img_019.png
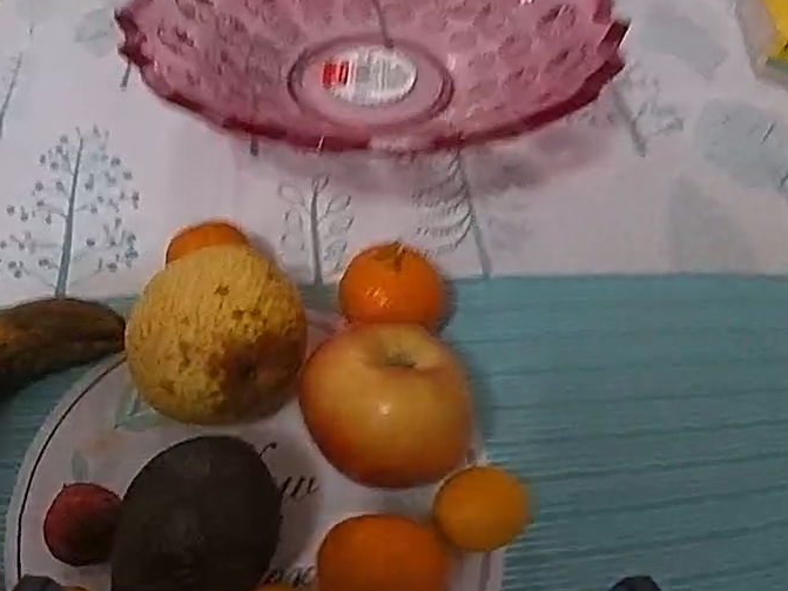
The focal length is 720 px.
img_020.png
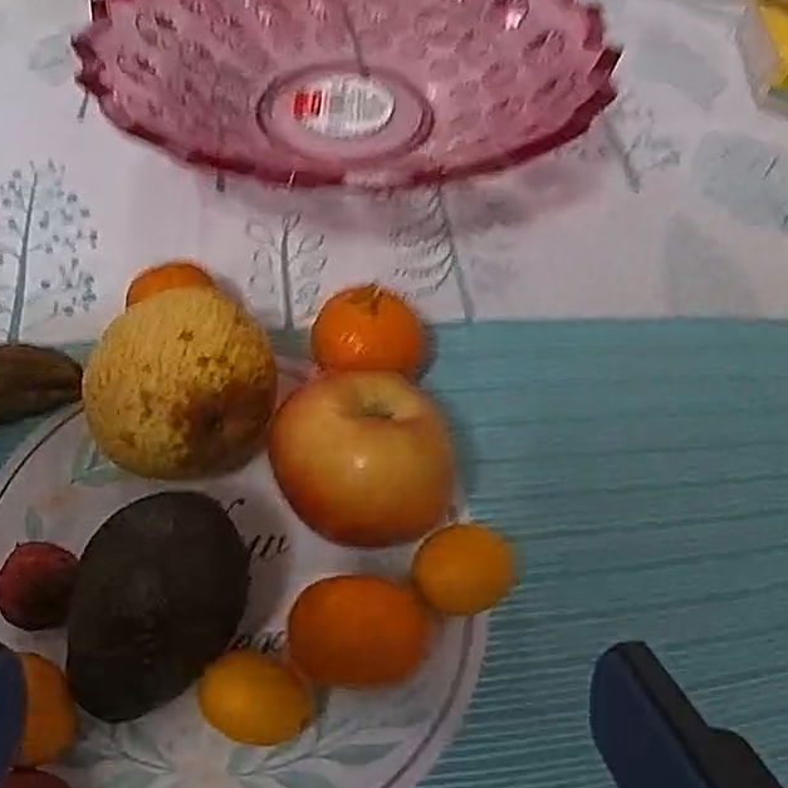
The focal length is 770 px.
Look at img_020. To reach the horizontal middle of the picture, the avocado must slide right.
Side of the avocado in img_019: left.
